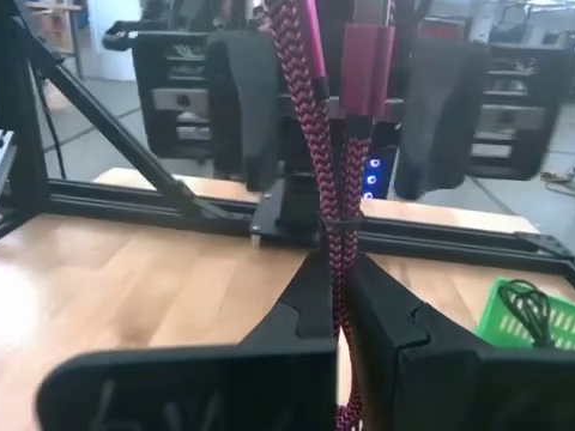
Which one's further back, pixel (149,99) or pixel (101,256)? pixel (101,256)
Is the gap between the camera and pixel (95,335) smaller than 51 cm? Yes.
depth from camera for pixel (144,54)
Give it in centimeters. 17.4
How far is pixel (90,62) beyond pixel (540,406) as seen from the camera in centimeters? 479.5
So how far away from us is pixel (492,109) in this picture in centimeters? 15.8
